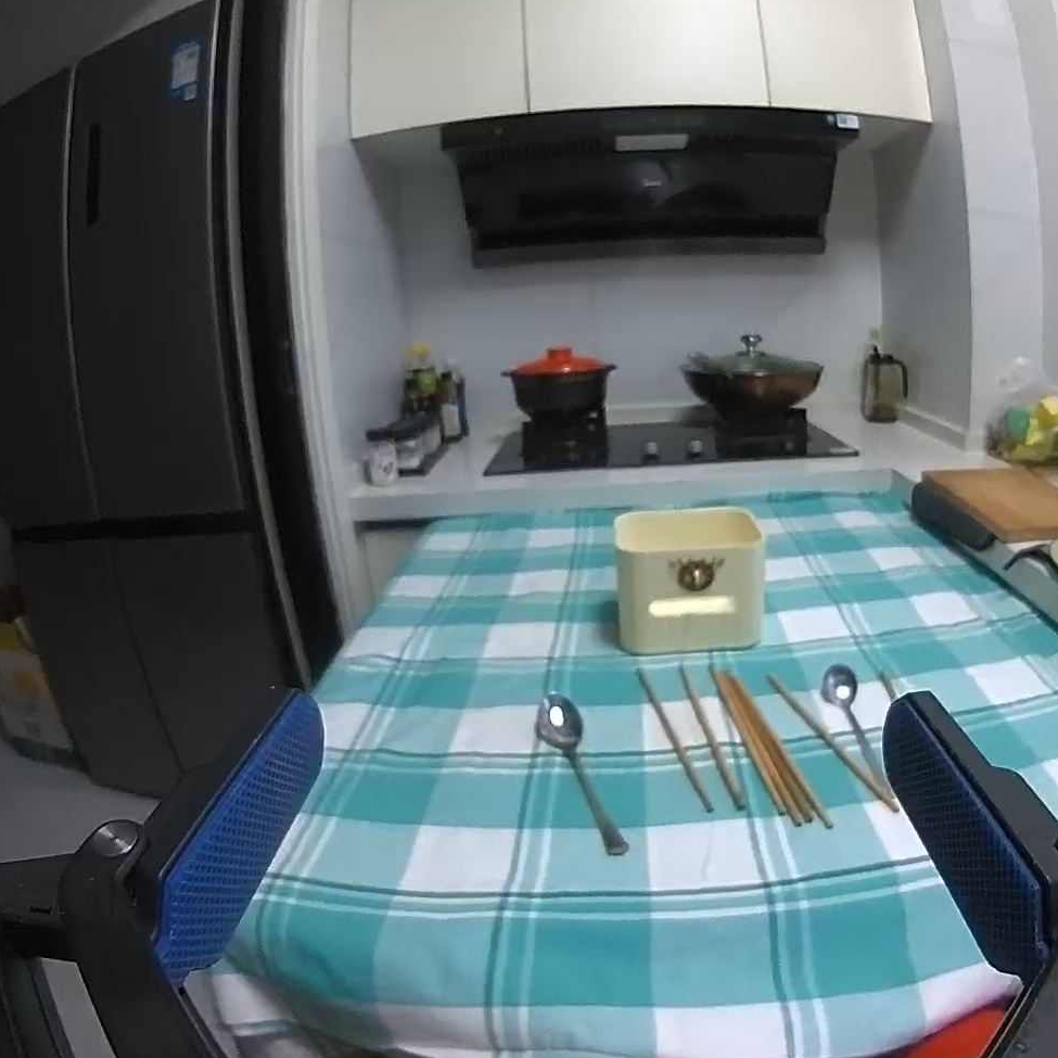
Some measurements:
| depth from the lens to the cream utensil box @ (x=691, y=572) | 27.0 inches |
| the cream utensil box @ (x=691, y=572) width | 6.1 inches |
